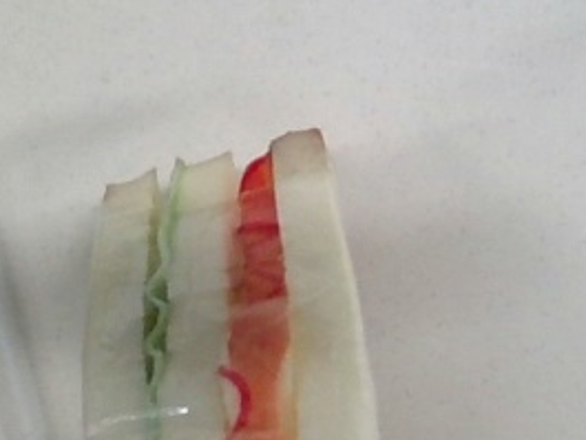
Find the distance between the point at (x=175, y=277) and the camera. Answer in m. about 0.154 m
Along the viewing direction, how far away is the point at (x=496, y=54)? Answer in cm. about 21.2 cm
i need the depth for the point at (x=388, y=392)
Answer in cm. about 22.2 cm
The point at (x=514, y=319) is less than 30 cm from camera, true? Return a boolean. true
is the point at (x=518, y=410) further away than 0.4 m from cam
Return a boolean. false
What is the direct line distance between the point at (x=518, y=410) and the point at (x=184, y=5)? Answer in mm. about 132 mm
